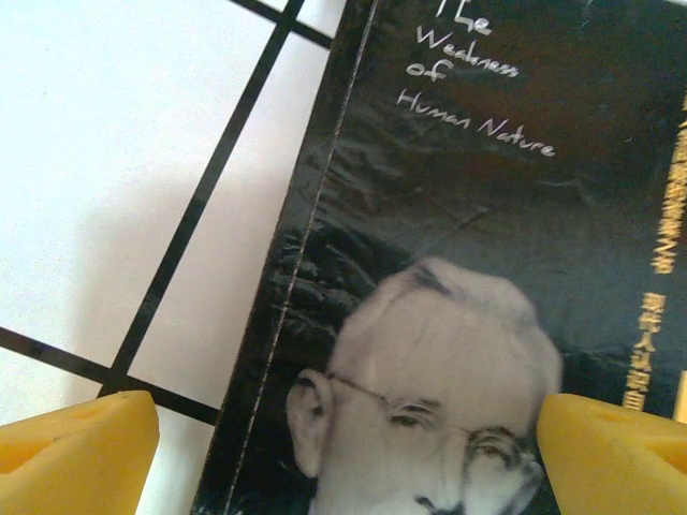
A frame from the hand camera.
Along the camera's viewing axis, pixel <541, 424> is 9 cm out.
Relative to the camera, pixel <249, 184> sits at a depth of 11 cm.
Pixel <190, 430> sits 10 cm from the camera.
Pixel <19, 246> is at a depth of 10 cm.
